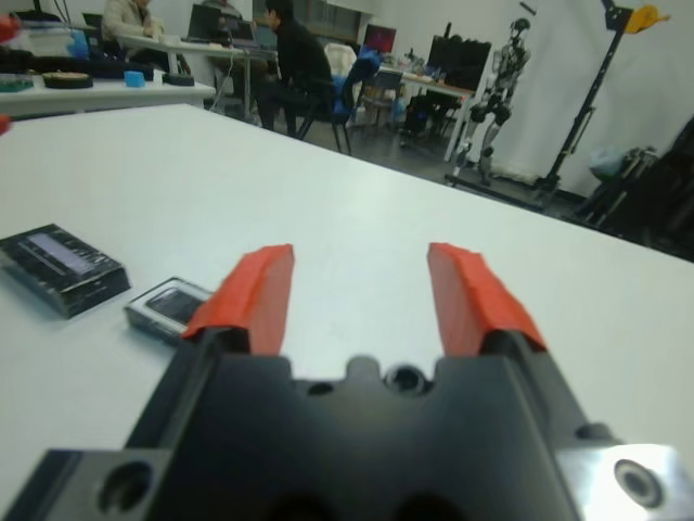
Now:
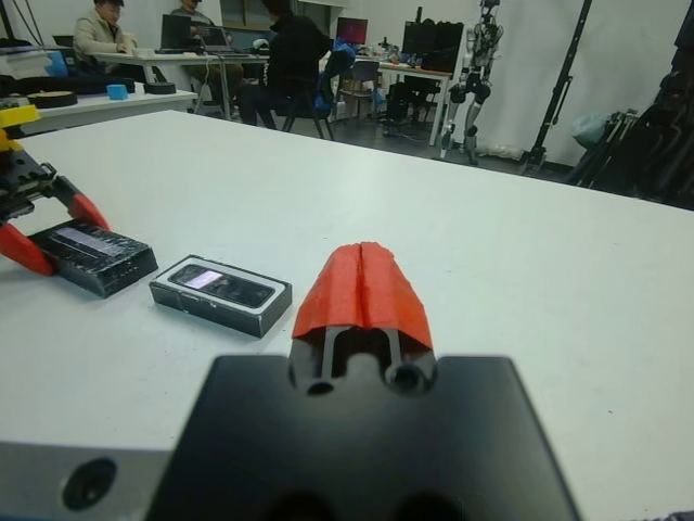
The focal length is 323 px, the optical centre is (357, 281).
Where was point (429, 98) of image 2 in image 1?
[449, 113]
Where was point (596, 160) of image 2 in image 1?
[611, 193]
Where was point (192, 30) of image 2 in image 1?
[221, 22]
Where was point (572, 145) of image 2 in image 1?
[587, 176]
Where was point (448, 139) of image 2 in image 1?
[463, 157]
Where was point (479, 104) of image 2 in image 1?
[498, 126]
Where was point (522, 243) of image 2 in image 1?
[528, 293]
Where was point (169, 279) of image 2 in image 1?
[145, 304]
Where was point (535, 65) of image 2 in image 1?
[558, 93]
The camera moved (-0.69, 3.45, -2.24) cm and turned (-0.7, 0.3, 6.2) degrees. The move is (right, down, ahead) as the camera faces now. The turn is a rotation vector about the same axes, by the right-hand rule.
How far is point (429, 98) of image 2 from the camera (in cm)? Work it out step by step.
In image 1: (449, 113)
Lens distortion: small
With the camera's turn undone = (449, 113) rotated by (0.7, -0.3, -6.2) degrees = (429, 99)
Parallax in y = 99 - 98 = 1 px, too small to triangulate
Depth by eye ≈ 343.2 cm
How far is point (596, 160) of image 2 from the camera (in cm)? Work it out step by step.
In image 1: (611, 193)
Lens distortion: small
With the camera's turn undone = (611, 193) rotated by (0.7, -0.3, -6.2) degrees = (598, 162)
Parallax in x = 598 - 596 = 2 px, too small to triangulate
Depth by eye ≈ 241.9 cm
